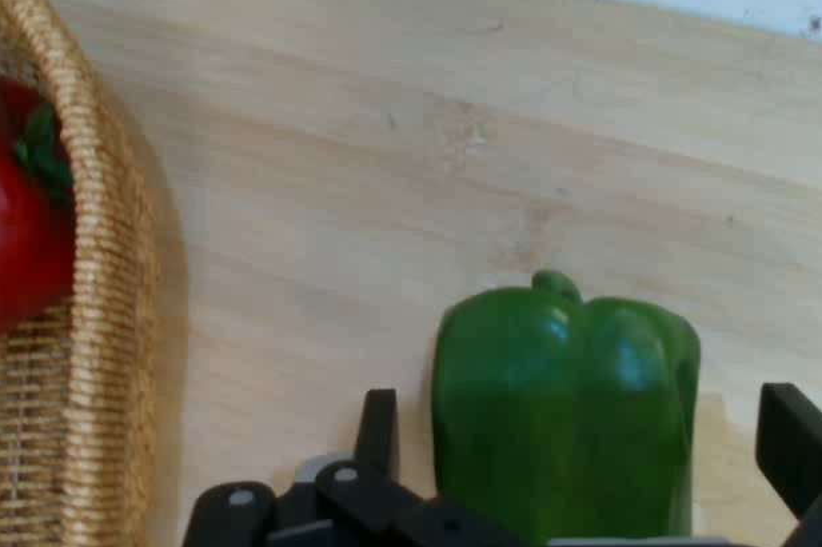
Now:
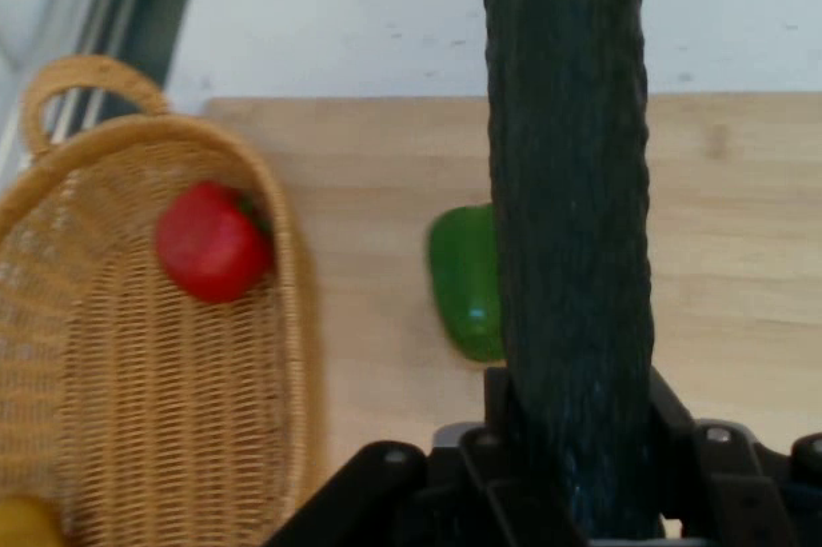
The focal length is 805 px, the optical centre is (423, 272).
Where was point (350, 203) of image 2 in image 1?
[279, 162]
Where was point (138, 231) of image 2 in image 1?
out of view
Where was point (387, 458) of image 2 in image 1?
on the gripper
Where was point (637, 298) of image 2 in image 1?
moved
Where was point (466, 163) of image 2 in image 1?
[532, 131]
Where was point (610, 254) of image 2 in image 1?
moved
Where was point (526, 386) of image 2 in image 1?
moved
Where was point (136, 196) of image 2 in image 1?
out of view
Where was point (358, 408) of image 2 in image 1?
out of view
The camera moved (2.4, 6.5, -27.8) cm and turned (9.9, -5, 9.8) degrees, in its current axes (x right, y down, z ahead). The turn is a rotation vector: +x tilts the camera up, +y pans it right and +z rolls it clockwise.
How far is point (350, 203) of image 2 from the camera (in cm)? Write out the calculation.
Same point in image 1: (279, 162)
Lens distortion: small
Without the rotation = (279, 162) rotated by (-9.9, 5, -9.8) degrees = (347, 321)
Parallax in y = 321 − 203 = 118 px
Pixels from centre = 321 − 272 = 49 px
Depth = (focal length × move down − pixels from centre × move ahead) ÷ parallax = (805 × 6.5 − 49 × (-27.8)) ÷ 118 = (5232.5 − (-1362.2)) ÷ 118 = 6594.7 ÷ 118 = 55.9 cm
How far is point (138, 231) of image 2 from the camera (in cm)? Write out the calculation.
Same point in image 1: out of view, so can't triangulate
Estimated depth ≈ 59.5 cm
